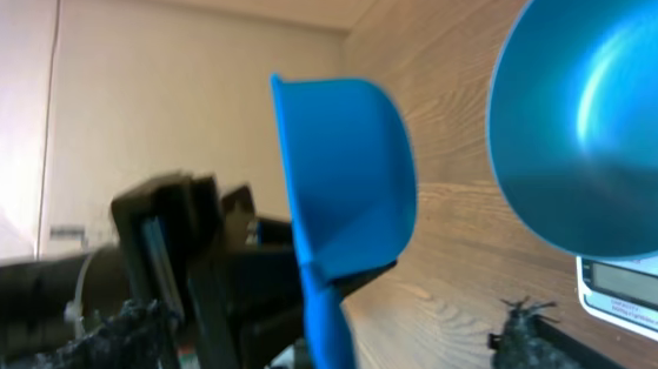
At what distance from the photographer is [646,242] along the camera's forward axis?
0.189m

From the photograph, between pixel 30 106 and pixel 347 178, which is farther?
pixel 30 106

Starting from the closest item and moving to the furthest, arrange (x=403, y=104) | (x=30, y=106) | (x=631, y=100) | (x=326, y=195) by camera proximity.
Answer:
(x=326, y=195) < (x=631, y=100) < (x=403, y=104) < (x=30, y=106)

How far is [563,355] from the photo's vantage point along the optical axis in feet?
0.228

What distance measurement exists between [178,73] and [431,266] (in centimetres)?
67.3

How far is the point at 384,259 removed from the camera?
140mm

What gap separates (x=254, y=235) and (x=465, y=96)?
40.2 centimetres

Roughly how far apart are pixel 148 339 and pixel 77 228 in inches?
35.30

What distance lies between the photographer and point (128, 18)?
81.2 centimetres

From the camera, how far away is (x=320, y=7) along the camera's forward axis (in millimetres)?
801

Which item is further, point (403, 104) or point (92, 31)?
point (92, 31)

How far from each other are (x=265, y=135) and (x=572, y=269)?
0.723 metres

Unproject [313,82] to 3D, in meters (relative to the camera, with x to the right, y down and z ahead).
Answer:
(-0.006, -0.038, 0.143)

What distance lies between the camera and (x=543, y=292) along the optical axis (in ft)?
1.166

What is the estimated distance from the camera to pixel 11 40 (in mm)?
761

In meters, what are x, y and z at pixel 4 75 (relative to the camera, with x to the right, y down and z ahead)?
(-0.644, -0.216, 0.764)

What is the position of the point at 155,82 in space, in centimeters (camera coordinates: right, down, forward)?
(-37.7, -22.2, 83.7)

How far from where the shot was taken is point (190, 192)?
0.155m

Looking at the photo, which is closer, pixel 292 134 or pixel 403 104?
pixel 292 134

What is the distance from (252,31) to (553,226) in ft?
2.692

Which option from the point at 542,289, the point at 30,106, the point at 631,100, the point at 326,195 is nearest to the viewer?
the point at 326,195

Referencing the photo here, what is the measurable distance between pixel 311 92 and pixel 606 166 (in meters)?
0.230

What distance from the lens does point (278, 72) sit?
914mm
